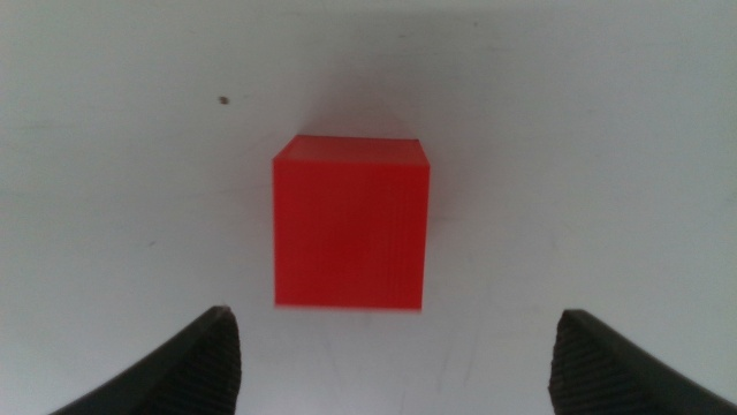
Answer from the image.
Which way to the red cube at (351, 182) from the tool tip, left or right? left
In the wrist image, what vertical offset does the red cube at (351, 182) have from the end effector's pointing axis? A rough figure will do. up by 2 centimeters
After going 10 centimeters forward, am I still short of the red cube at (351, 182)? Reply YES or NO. NO
